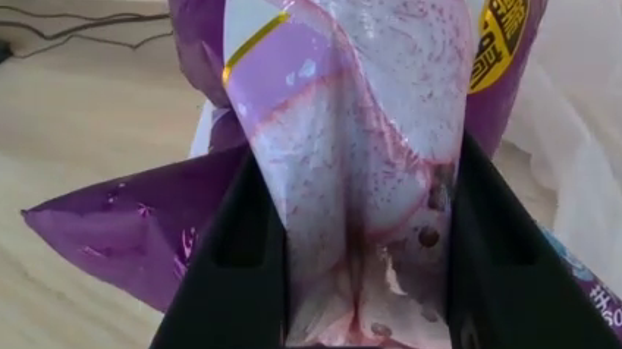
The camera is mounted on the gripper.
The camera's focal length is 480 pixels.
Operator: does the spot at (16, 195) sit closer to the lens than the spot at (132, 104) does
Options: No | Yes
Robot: Yes
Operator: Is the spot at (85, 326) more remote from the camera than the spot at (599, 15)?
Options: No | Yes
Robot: Yes
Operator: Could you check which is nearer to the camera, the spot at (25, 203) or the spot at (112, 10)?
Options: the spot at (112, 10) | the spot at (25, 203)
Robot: the spot at (25, 203)
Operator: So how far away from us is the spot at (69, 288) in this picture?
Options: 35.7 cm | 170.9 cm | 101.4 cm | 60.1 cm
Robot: 35.7 cm
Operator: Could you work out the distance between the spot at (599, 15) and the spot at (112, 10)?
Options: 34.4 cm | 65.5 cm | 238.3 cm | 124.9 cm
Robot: 65.5 cm
